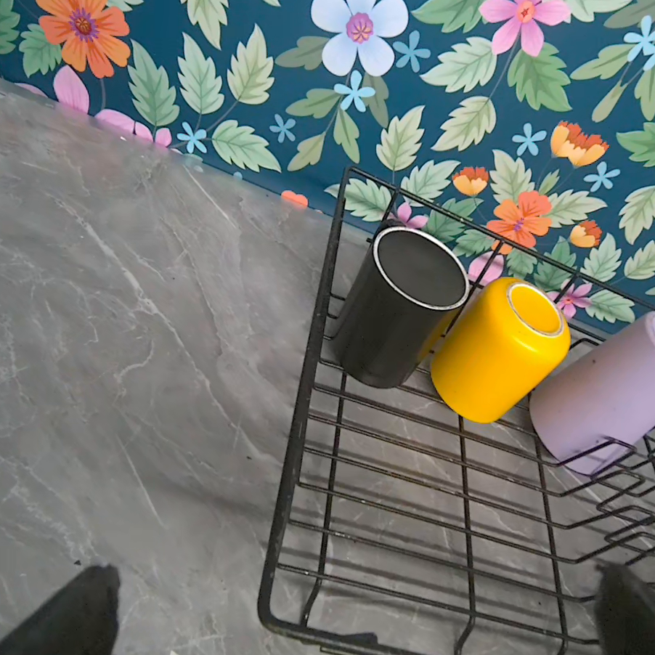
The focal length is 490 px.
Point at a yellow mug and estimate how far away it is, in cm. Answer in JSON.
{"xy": [505, 345], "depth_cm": 36.4}
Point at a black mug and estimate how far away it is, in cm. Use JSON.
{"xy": [409, 294], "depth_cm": 33.8}
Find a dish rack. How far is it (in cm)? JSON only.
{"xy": [438, 548], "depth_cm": 36.6}
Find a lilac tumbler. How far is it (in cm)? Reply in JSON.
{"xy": [627, 385], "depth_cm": 37.6}
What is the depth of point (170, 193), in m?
0.483
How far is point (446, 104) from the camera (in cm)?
49.6
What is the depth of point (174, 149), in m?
0.550
